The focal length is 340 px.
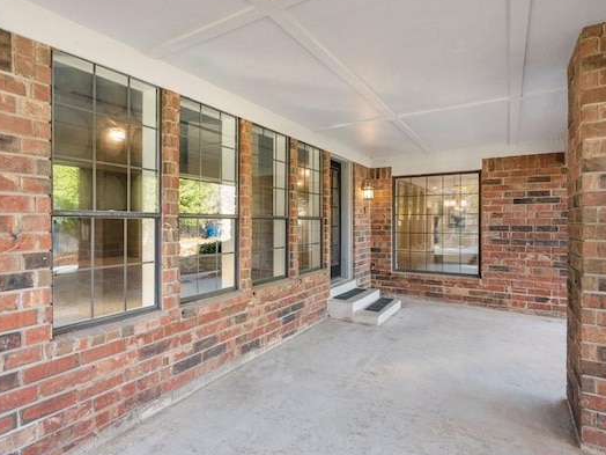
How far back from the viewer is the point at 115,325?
240cm

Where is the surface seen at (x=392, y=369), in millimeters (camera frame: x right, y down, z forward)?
(883, 1403, 3389)

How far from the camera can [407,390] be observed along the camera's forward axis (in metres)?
2.98

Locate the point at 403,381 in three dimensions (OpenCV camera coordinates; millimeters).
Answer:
(915, 1409, 3147)

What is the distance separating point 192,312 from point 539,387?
310 cm

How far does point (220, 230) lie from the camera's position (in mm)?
3494

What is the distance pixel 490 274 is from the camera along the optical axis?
19.1 feet

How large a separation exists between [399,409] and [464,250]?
4295 millimetres

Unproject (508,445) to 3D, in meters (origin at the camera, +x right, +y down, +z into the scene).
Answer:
(1.35, 1.43, 2.26)

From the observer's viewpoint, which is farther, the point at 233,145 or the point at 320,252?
the point at 320,252

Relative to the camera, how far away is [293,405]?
2716mm

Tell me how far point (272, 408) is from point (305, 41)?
8.89ft

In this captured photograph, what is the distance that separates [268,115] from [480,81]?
212 cm

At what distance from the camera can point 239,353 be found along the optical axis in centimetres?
345

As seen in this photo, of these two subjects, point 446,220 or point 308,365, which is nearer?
point 308,365

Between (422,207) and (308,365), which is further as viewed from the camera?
(422,207)

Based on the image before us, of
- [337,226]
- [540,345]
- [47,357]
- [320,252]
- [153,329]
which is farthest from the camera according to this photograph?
[337,226]

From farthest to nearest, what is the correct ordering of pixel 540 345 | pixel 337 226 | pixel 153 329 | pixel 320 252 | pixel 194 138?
pixel 337 226 > pixel 320 252 > pixel 540 345 > pixel 194 138 > pixel 153 329

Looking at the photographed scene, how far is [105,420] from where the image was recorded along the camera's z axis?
90.9 inches

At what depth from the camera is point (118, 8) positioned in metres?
2.02

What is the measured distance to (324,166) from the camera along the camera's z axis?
5251mm

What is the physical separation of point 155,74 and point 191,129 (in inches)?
23.2

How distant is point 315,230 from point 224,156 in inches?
84.3
